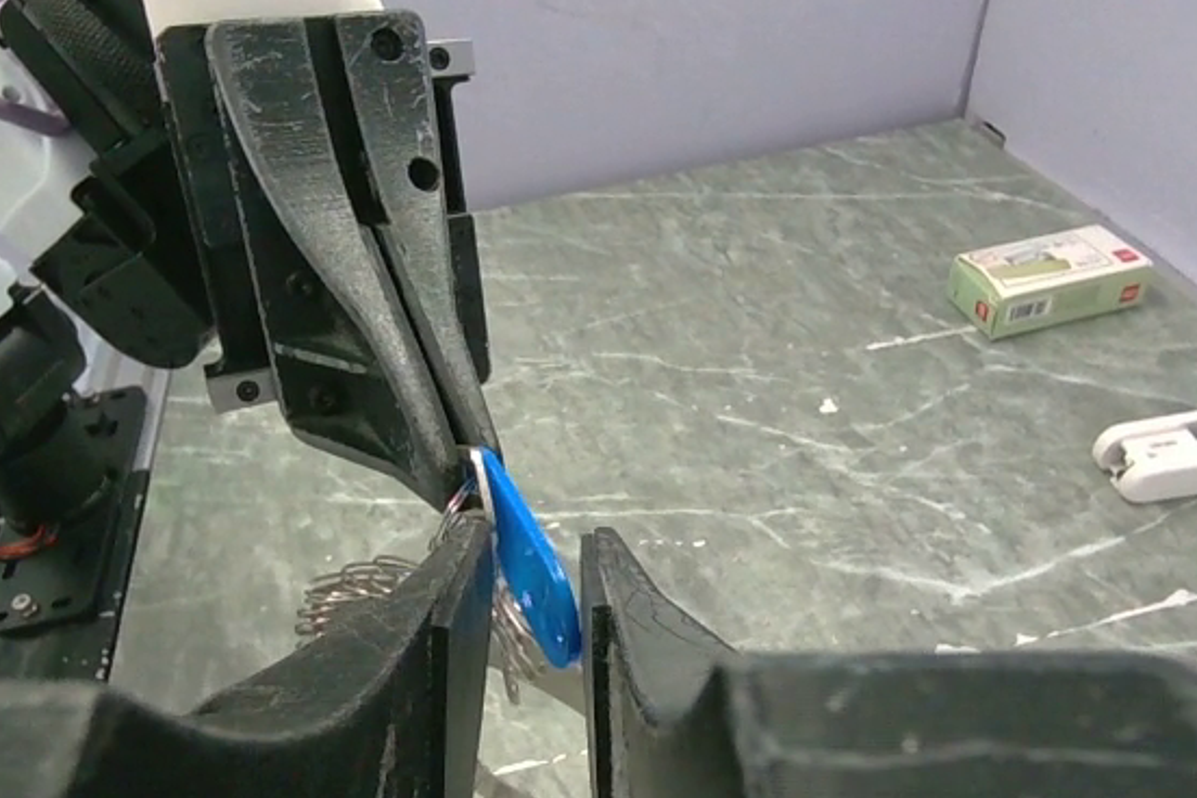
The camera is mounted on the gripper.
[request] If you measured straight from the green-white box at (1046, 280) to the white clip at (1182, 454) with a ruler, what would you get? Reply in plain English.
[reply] About 15.1 centimetres.
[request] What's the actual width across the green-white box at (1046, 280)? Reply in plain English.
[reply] 6.2 centimetres wide.
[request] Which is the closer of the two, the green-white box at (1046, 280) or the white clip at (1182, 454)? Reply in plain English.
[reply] Looks like the white clip.
